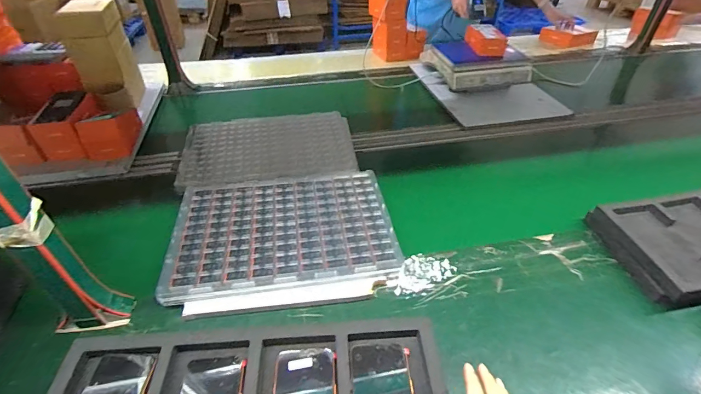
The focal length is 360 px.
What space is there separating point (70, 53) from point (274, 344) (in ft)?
3.597

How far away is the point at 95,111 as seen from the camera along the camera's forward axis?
109.1cm

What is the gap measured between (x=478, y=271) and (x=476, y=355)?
17.8 centimetres

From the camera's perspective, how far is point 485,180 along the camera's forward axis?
49.70 inches

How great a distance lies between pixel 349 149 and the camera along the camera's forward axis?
3.373 ft

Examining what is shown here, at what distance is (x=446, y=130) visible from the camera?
1175 millimetres

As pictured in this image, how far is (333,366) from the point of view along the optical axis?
0.479m

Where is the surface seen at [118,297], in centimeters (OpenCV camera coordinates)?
(-43.2, 18.8, 67.1)

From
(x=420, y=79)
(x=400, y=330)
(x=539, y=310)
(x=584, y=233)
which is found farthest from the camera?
(x=420, y=79)

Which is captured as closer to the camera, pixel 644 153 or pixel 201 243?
pixel 201 243

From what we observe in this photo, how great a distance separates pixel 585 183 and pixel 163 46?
150.5cm

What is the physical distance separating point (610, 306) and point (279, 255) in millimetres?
643

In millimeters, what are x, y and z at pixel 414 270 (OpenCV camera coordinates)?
(131, 150, 734)

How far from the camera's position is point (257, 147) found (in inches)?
39.43

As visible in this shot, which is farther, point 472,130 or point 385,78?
point 385,78

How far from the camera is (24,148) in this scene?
36.48 inches

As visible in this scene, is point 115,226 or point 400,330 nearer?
point 400,330

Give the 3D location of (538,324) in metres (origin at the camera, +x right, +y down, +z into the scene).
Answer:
(0.341, 0.232, 0.657)

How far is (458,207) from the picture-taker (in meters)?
1.266

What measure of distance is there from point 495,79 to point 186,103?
1159 millimetres

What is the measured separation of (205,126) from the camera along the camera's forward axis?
1103mm

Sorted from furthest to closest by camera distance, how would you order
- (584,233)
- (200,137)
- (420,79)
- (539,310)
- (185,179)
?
(420,79) > (200,137) > (185,179) > (584,233) > (539,310)

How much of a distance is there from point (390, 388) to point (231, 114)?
53.65 inches
